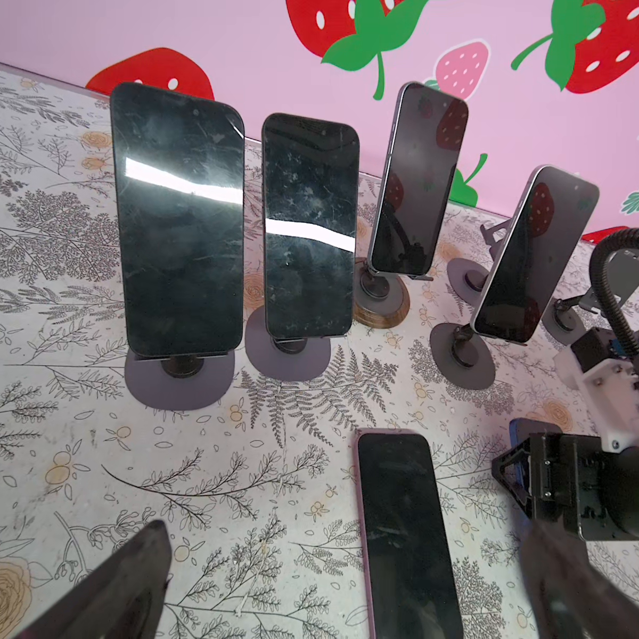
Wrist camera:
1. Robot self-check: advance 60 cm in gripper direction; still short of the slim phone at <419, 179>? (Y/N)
N
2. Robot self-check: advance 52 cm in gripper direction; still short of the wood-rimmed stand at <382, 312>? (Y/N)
N
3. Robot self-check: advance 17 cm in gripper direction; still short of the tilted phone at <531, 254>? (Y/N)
Y
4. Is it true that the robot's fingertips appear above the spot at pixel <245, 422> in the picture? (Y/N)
N.
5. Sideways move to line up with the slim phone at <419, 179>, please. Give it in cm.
Measured sideways from the fingers, the position of the slim phone at <419, 179> is 6.9 cm to the right.
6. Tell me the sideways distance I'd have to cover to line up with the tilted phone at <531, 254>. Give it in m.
In the left-right direction, the tilted phone at <531, 254> is displaced from the claw by 0.173 m to the right.
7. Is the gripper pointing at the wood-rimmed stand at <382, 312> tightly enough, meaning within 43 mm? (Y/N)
N
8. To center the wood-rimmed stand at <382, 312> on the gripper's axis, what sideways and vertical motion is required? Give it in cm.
The in-plane displacement from the gripper axis to the wood-rimmed stand at <382, 312> amounts to 4.2 cm to the right and 6.8 cm down.
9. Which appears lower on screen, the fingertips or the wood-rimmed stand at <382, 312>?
In the shot, the fingertips appear lower than the wood-rimmed stand at <382, 312>.
